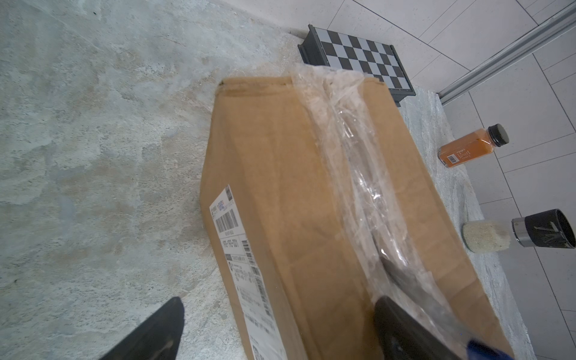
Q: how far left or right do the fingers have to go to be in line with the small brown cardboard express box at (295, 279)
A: Right: 0.7 centimetres
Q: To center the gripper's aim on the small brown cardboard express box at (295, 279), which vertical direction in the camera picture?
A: Up
